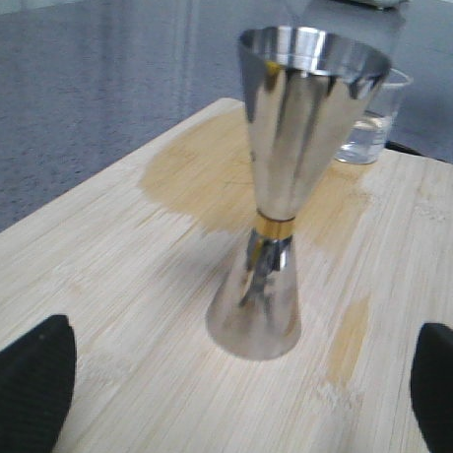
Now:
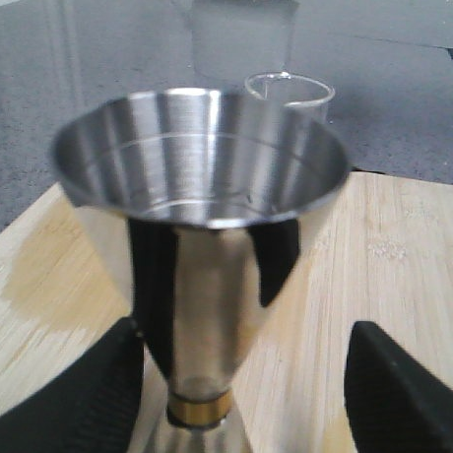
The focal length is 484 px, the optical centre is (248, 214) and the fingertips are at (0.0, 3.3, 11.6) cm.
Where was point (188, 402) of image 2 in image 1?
[266, 218]
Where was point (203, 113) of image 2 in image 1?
[313, 44]
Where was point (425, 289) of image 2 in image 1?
out of view
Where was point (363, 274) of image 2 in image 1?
[405, 224]
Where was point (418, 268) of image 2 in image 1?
[452, 229]
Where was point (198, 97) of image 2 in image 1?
[313, 34]
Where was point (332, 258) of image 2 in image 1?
[382, 210]
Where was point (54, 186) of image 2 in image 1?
[177, 125]
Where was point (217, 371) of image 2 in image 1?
[290, 191]
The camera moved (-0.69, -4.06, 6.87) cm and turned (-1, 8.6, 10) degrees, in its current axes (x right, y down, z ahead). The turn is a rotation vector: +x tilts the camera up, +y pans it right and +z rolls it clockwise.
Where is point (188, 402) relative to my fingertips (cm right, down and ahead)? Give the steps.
Same point in image 1: (266, 218)
Lens distortion: small
Corrected for the turn = (266, 218) rotated by (1, -8.6, -10) degrees = (193, 213)
Disparity in y = 213 − 402 = -189 px
Pixels from centre = 213 − 214 = -1 px
Depth = (focal length × move down − pixels from centre × move ahead) / disparity = (484 × (-4.06) − (-1) × 6.87) / (-189) = (-1965.04 − (-6.87)) / (-189) = -1958.17 / (-189) = 10.4 cm
Right of the camera = (x − centre x) × depth / focal length = (188 − 248) × 10.4 / 484 = -1.3 cm
Down from the camera = (y − centre y) × depth / focal length = (402 − 214) × 10.4 / 484 = 4.0 cm
From the fingertips = (right, down, depth) − fingertips = (-1.3, 4.0, 10.4) − (0.0, 3.3, 11.6) = (-1.3, 0.7, -1.2) cm
If I closed now, would that point be between the fingertips? yes
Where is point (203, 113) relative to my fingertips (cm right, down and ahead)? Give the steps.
Same point in image 1: (313, 44)
Lens distortion: small
Corrected for the turn = (313, 44) rotated by (1, -8.6, -10) degrees = (209, 33)
Disparity in y = 33 − 113 = -80 px
Pixels from centre = 33 − 214 = -181 px
Depth = (focal length × move down − pixels from centre × move ahead) / disparity = (484 × (-4.06) − (-181) × 6.87) / (-80) = (-1965.04 − (-1243.47)) / (-80) = -721.57 / (-80) = 9.0 cm
Right of the camera = (x − centre x) × depth / focal length = (203 − 248) × 9.0 / 484 = -0.8 cm
Down from the camera = (y − centre y) × depth / focal length = (113 − 214) × 9.0 / 484 = -1.9 cm
From the fingertips = (right, down, depth) − fingertips = (-0.8, -1.9, 9.0) − (0.0, 3.3, 11.6) = (-0.8, -5.2, -2.6) cm
If I closed now, would that point be between the fingertips? no
